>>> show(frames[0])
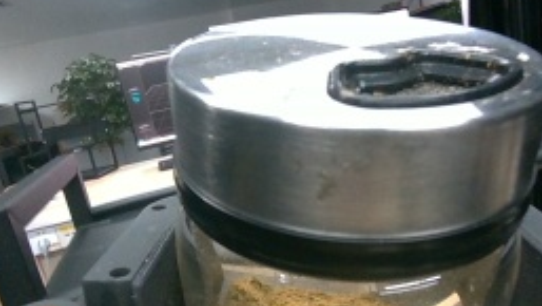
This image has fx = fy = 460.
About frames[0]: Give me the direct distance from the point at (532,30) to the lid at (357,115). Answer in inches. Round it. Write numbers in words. fifty-seven inches
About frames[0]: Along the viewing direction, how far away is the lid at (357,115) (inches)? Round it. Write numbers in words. two inches
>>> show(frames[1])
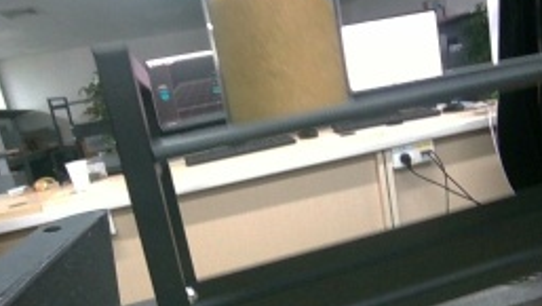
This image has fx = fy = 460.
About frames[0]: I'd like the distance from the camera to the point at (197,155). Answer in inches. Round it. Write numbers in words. three inches
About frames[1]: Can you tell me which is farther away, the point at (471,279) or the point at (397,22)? the point at (397,22)
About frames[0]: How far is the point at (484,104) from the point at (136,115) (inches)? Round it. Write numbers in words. eighty-three inches
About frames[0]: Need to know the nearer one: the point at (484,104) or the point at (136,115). the point at (484,104)
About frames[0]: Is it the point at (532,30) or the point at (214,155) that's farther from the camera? the point at (532,30)
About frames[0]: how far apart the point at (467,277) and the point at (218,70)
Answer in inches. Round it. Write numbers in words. two inches
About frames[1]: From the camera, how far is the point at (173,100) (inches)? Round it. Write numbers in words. eighty-two inches
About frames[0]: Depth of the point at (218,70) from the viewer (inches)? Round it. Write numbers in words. three inches
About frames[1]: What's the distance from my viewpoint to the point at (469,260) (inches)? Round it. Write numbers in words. eleven inches
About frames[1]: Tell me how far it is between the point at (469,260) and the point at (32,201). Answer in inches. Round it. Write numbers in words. sixty-nine inches
